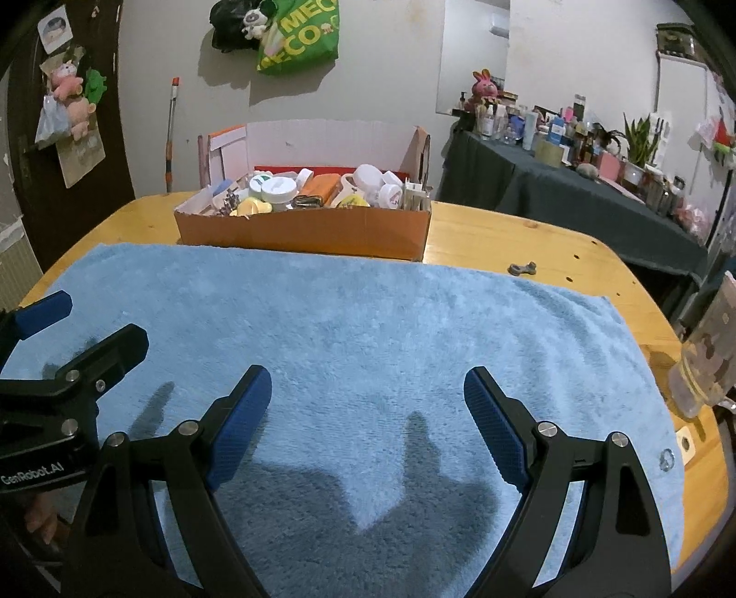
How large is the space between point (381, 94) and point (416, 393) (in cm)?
120.7

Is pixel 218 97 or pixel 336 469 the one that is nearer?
pixel 336 469

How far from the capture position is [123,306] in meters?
0.20

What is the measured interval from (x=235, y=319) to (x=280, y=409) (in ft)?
0.28

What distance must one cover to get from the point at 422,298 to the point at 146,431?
22.6cm

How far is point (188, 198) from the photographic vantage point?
417 millimetres

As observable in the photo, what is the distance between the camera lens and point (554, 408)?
0.15 m

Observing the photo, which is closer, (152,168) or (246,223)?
(246,223)

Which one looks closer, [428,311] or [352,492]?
[352,492]

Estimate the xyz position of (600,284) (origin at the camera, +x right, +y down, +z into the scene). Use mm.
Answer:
(305, -11, 276)

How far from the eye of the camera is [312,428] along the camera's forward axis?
14.1cm

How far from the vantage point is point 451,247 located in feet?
1.01

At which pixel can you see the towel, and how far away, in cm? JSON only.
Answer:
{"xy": [368, 322], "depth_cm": 20.5}

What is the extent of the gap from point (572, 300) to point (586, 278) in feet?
0.31

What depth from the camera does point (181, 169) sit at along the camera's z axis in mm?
1183

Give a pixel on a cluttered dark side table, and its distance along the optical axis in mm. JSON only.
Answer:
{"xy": [576, 183], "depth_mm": 549}

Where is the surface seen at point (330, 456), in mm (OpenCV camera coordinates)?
(-18, 84, 128)

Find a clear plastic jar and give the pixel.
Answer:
(705, 348)

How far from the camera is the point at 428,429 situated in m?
0.14

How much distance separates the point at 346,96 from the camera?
98.8 cm
